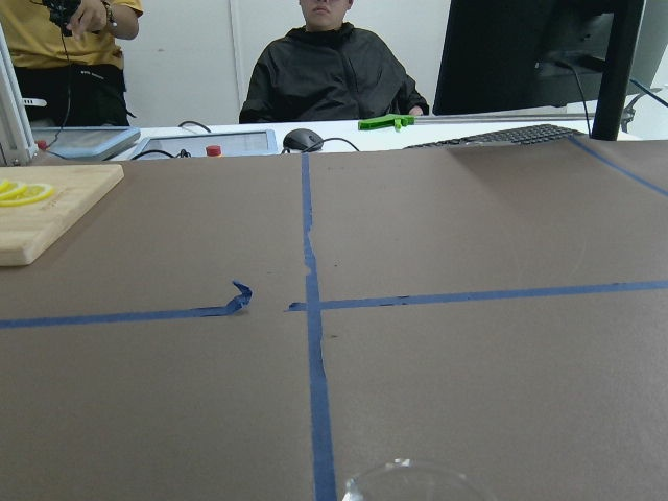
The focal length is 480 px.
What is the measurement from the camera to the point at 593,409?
258 millimetres

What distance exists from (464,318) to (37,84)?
165.9cm

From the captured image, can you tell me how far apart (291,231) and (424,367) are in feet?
0.719

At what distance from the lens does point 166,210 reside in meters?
0.519

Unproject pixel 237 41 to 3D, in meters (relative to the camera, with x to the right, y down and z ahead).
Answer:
(-0.479, -1.017, 2.363)

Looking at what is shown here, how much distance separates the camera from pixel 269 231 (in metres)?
0.467

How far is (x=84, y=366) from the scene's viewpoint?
0.295m

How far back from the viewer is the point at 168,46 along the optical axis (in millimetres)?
2334

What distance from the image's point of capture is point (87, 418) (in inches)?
10.15

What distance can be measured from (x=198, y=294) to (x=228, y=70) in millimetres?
2294

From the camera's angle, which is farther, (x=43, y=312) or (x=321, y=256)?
(x=321, y=256)

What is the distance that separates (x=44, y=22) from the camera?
1.482 meters

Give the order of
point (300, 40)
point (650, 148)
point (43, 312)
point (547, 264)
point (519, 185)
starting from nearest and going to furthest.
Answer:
point (43, 312) < point (547, 264) < point (519, 185) < point (650, 148) < point (300, 40)

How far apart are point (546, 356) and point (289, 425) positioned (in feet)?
0.535

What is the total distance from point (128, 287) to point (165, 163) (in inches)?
13.25

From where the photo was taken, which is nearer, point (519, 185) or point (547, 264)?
point (547, 264)

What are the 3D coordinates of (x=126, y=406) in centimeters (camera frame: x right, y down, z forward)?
(-11.5, 8.7, 26.5)

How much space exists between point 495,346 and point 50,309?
1.027 feet

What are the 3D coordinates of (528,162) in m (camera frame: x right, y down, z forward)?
(0.261, -0.117, 0.653)

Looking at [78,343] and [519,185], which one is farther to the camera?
[519,185]

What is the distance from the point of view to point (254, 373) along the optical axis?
0.945ft

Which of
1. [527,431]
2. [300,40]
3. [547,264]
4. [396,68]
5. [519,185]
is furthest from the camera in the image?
[396,68]

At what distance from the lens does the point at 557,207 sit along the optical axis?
20.07 inches
